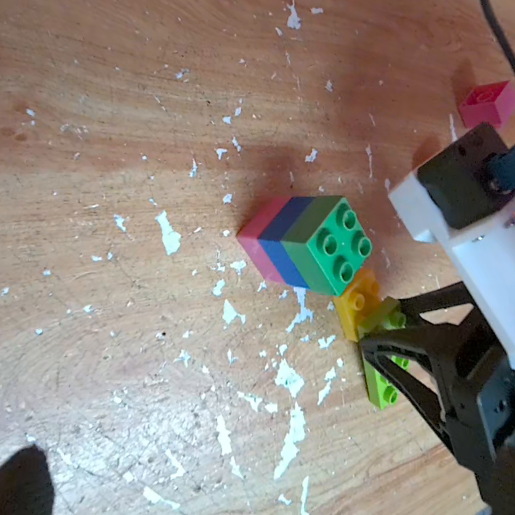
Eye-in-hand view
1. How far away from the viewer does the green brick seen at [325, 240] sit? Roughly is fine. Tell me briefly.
Approximately 22 centimeters.
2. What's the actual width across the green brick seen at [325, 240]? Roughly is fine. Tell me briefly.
4 centimeters wide.
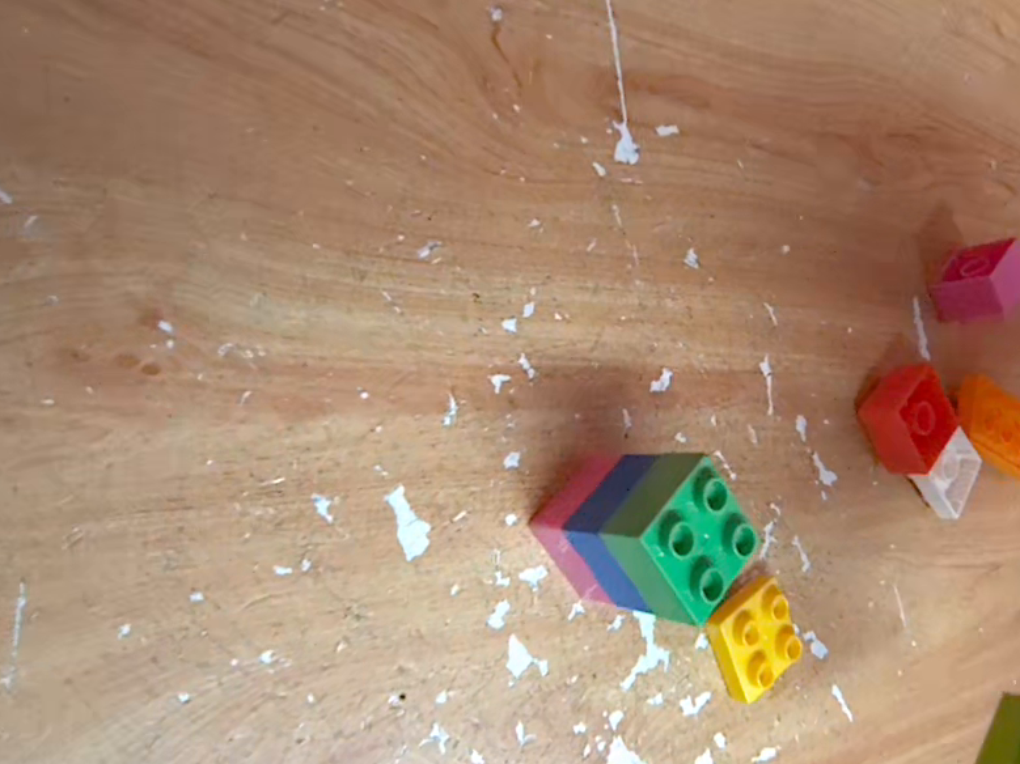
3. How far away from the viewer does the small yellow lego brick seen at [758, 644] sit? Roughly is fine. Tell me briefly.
Approximately 31 centimeters.
